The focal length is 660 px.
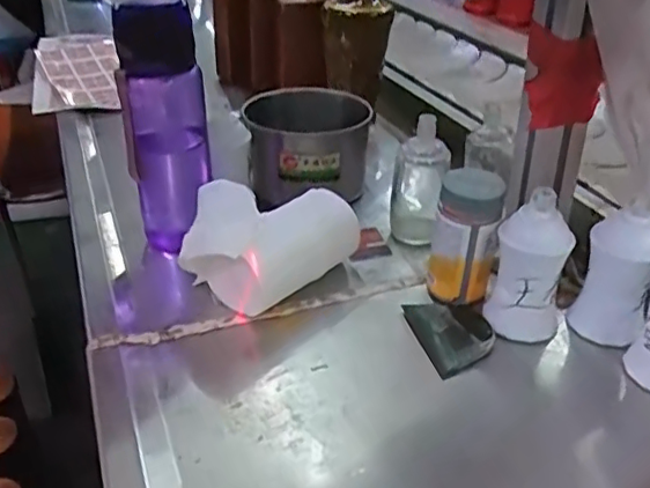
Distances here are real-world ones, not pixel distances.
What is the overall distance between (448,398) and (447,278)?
112 millimetres

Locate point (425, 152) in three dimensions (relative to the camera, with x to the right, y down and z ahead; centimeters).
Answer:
(9.5, -8.7, 62.9)

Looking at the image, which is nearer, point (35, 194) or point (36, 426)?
point (36, 426)

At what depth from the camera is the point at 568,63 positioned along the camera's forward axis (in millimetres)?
507

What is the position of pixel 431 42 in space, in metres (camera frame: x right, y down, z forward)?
(0.183, -0.345, 1.133)

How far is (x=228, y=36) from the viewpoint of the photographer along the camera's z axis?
1.100 m

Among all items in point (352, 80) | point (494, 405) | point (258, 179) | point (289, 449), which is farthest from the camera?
point (352, 80)

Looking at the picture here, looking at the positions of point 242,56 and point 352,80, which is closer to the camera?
point 352,80

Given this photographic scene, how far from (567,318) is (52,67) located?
0.907 meters

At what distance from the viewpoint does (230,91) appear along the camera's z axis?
1.066 m

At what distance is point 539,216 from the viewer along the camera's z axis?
1.625ft

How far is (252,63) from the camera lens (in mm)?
1042

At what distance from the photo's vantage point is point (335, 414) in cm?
46.8

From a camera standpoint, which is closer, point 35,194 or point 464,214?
point 464,214

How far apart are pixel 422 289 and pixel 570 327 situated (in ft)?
0.423

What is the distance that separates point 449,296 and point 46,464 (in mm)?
895

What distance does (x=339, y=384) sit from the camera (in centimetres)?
49.0

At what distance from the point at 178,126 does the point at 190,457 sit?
0.338 meters

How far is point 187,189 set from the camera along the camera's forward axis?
0.637m

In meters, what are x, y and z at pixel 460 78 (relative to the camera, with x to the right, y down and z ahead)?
(0.211, -0.257, 1.027)

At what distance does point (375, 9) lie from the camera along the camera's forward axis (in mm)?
862

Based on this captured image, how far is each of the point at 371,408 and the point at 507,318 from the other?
137 mm

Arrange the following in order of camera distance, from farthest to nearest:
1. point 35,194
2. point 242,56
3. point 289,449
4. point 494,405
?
point 35,194, point 242,56, point 494,405, point 289,449
